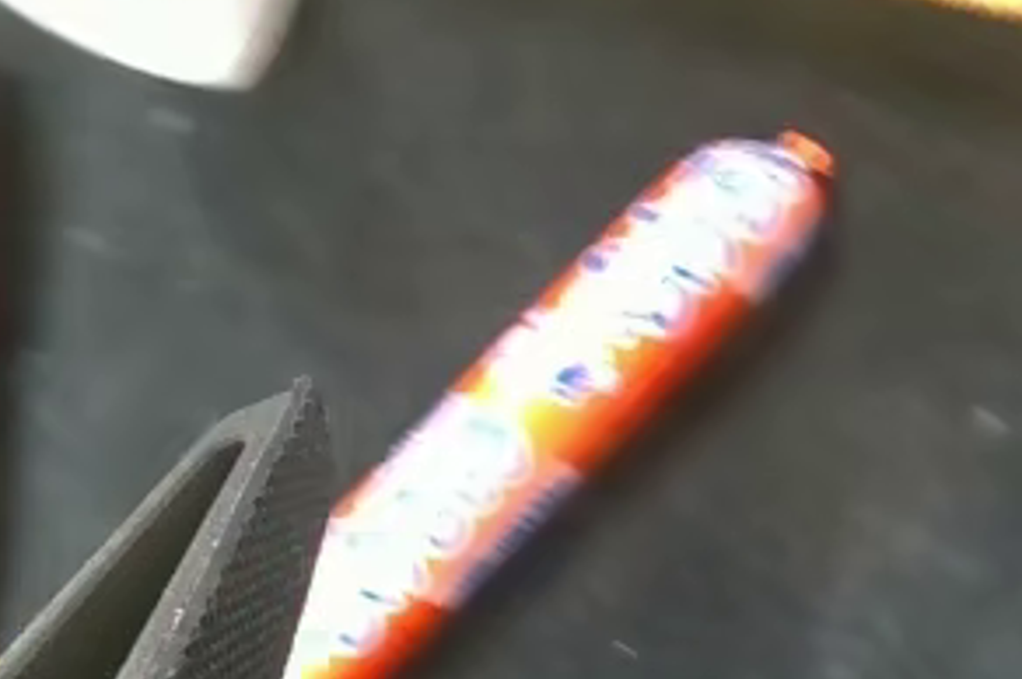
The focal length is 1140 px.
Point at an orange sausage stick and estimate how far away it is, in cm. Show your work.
Position in the image: (638, 313)
Edge pixels: (465, 372), (577, 482)
Size in the image = √((577 - 465)² + (482 - 372)²) = 157 px
Actual size ≈ 3.2 cm
Depth = focal length × actual size / size in the image = 1140 × 3.2 / 157 = 23.2 cm
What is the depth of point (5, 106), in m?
0.293
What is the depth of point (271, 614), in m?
0.110
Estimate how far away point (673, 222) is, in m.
0.229
